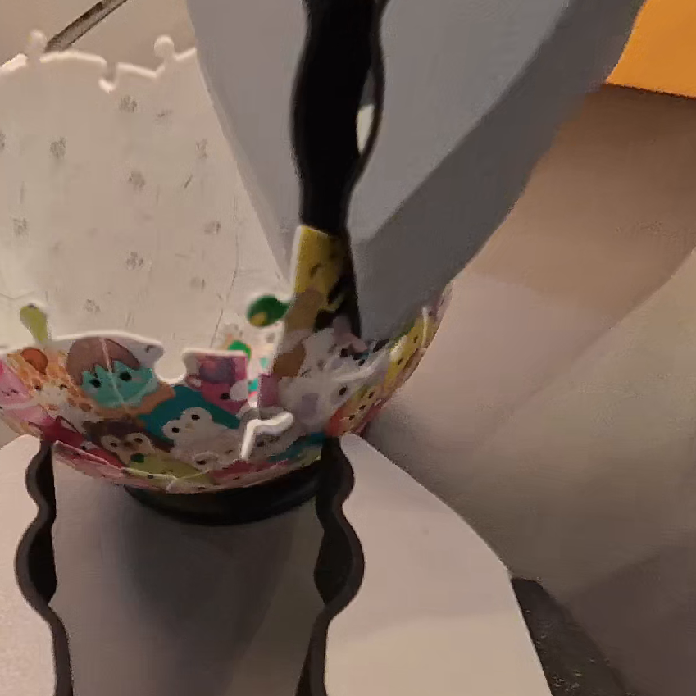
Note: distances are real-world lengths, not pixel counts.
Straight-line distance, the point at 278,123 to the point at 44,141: 11.3 cm.
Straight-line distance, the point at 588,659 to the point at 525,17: 7.3 cm.
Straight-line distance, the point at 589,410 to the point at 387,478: 11.4 cm.
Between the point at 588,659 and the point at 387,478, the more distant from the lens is the point at 387,478.
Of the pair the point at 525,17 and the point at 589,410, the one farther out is the point at 589,410.
